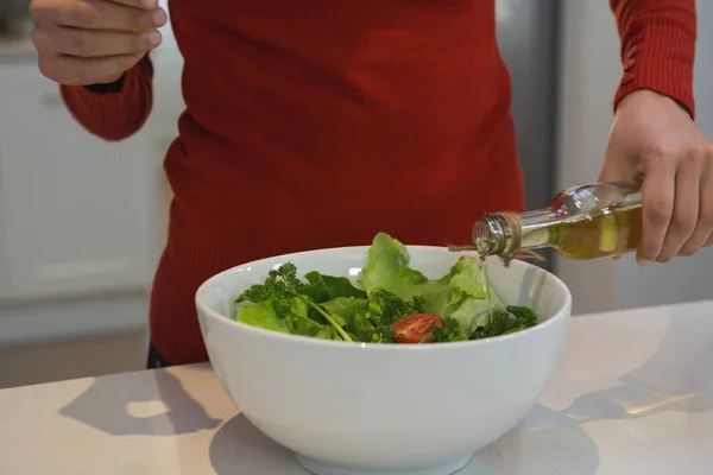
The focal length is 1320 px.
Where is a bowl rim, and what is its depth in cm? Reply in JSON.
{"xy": [363, 344], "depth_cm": 75.4}
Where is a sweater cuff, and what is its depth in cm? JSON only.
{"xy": [658, 59], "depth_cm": 103.8}
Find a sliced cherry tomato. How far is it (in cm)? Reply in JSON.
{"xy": [416, 328], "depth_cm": 84.1}
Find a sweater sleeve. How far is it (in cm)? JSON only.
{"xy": [114, 105], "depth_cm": 113.8}
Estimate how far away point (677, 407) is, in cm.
93.0
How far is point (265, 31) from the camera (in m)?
1.037
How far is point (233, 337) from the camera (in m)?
0.787
